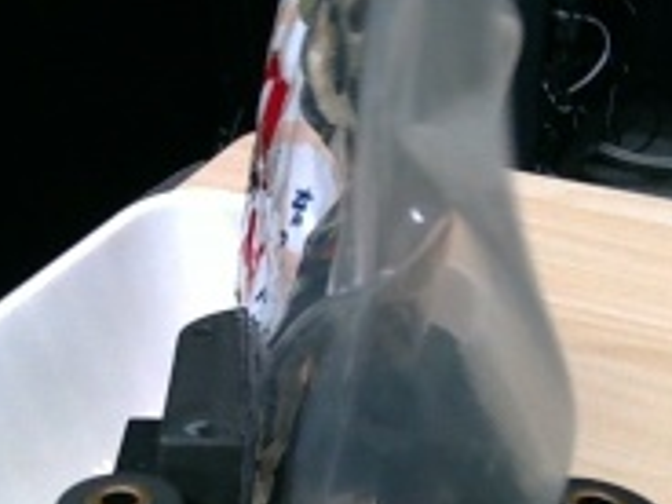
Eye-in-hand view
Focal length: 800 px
### Which lies at a shorter distance from the camera: the spot at pixel <593, 129> or the spot at pixel <9, 370>?
Of the spot at pixel <593, 129> and the spot at pixel <9, 370>, the one in front from the camera's view is the spot at pixel <9, 370>.

### I'd like the distance from the camera to the spot at pixel <600, 133>. Give it in millimeters.
The distance between the camera and the spot at pixel <600, 133> comes out to 1629 millimeters.

### From where this photo was taken, how far away is the spot at pixel <615, 356>? Give it in millimeters.
In camera coordinates, the spot at pixel <615, 356> has a depth of 314 millimeters.

### From this vantage point, how far off is the spot at pixel <20, 429>? Give it in millimeters.
The z-distance from the camera to the spot at pixel <20, 429> is 230 millimeters.

